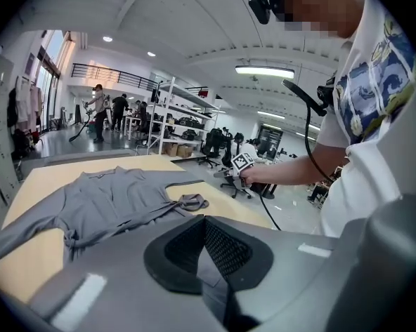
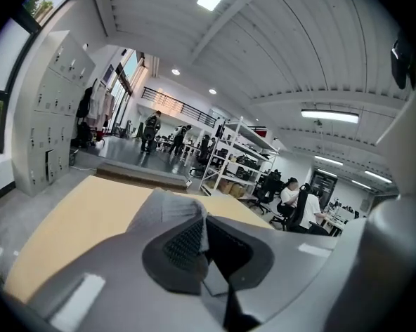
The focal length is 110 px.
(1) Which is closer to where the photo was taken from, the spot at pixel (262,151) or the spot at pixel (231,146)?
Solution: spot at pixel (231,146)
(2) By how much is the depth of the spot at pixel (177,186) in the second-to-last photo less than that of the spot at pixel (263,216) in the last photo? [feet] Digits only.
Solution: 6.3
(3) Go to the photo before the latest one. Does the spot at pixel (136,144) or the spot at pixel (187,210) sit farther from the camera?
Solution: spot at pixel (136,144)
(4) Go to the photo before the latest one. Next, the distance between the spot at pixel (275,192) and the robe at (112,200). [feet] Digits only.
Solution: 10.9
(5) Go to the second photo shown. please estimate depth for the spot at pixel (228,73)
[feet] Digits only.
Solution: 6.5
